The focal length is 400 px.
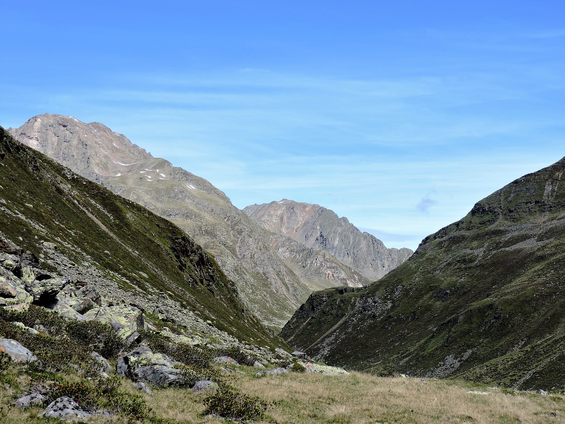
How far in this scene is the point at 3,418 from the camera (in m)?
13.4

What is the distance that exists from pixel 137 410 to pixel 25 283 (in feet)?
54.9

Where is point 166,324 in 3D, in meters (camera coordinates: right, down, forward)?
(-14.14, 13.65, 48.44)

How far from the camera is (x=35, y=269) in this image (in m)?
34.8

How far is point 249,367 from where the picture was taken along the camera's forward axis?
111 ft

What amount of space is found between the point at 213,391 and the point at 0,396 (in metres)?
10.00

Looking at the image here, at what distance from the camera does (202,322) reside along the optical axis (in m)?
69.1

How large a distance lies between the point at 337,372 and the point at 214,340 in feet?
71.6

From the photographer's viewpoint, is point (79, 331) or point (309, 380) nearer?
point (79, 331)

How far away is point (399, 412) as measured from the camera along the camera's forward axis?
22484 mm

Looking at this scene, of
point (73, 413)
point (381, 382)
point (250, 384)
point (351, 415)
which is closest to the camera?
point (73, 413)

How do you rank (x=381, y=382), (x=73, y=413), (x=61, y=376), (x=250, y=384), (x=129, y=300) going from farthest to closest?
(x=129, y=300), (x=381, y=382), (x=250, y=384), (x=61, y=376), (x=73, y=413)

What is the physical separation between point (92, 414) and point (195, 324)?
49270 mm

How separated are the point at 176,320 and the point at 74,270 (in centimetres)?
1546

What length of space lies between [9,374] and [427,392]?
24799 mm

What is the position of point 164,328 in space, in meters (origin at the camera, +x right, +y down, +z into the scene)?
(-12.05, 11.92, 40.69)

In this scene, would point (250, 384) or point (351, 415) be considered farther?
point (250, 384)

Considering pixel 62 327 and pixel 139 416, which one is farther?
pixel 62 327

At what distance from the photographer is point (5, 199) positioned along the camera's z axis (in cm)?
6544

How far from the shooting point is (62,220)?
77.6 metres

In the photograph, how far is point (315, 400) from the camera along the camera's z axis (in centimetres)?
2369

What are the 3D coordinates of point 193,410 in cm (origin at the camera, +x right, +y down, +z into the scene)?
(-409, 920, 1844)

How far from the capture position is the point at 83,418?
14.6 metres
